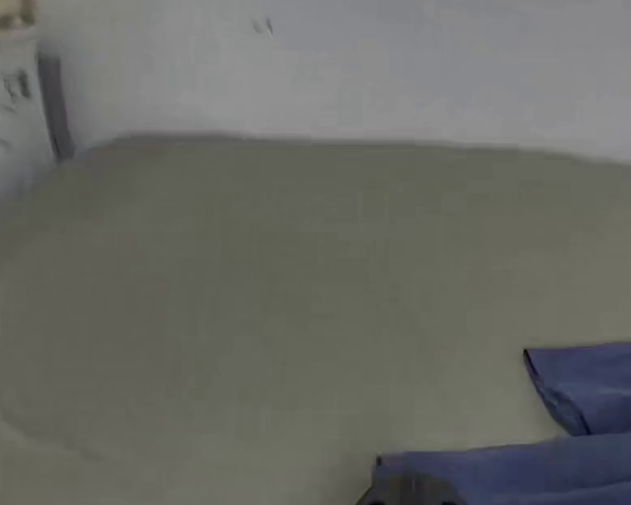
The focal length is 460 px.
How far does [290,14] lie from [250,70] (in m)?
0.16

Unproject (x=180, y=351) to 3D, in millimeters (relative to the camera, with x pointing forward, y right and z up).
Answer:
(412, -127, -89)

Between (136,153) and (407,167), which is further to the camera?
(136,153)

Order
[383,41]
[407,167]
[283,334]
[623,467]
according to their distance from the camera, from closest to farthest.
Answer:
[623,467]
[283,334]
[407,167]
[383,41]

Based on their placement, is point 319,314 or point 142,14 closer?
point 319,314

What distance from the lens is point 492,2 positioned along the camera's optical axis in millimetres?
848

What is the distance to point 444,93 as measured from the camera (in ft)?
3.18

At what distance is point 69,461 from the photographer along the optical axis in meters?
0.31

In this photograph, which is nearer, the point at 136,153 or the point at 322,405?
the point at 322,405

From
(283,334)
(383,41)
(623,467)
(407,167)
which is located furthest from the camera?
(383,41)

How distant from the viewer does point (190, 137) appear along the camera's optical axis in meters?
1.10

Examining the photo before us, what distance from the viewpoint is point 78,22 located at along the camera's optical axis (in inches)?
41.51

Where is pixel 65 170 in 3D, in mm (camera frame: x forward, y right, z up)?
(929, -559, 184)

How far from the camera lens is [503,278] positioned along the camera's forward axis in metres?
0.48

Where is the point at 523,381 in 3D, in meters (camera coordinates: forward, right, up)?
(0.344, 0.171, -0.108)

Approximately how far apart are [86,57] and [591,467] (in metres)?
1.36

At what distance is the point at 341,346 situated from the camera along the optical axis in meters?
0.40

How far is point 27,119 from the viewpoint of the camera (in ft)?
3.33

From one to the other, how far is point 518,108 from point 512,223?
0.49 meters

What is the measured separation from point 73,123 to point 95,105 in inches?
4.02

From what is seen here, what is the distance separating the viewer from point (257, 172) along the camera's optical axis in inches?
32.41

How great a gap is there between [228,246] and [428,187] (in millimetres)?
344

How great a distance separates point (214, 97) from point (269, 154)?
0.30 m
